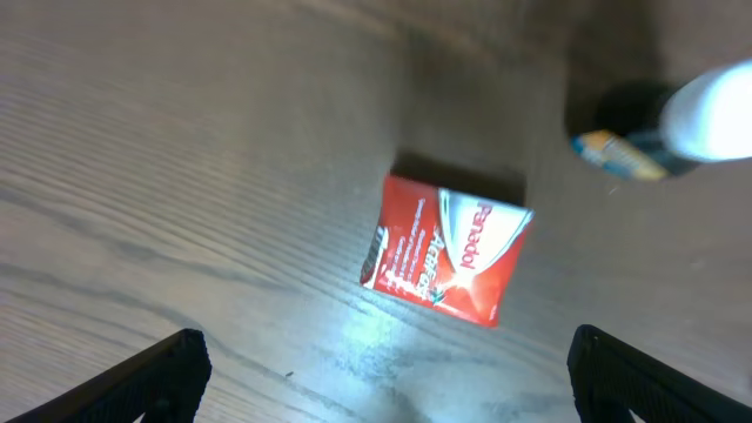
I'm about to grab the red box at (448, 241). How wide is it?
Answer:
8 cm
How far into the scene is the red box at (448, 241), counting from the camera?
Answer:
21 cm
